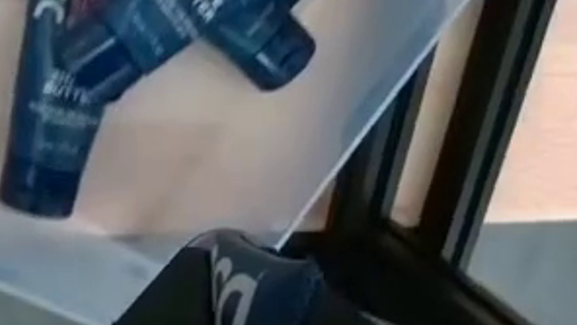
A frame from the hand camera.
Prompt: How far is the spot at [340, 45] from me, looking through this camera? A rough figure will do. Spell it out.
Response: Twenty-seven centimetres

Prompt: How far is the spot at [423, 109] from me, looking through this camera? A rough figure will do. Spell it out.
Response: Thirty-one centimetres

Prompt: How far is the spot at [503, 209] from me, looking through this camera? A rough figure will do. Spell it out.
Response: Thirty-seven centimetres

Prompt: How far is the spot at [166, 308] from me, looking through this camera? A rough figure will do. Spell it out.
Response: Eight centimetres

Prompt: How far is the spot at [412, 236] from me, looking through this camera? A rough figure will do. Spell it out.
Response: Thirty centimetres

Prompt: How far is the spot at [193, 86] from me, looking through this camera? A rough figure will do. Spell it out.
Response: Twenty-six centimetres

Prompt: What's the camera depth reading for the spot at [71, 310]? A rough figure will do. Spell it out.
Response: Nineteen centimetres

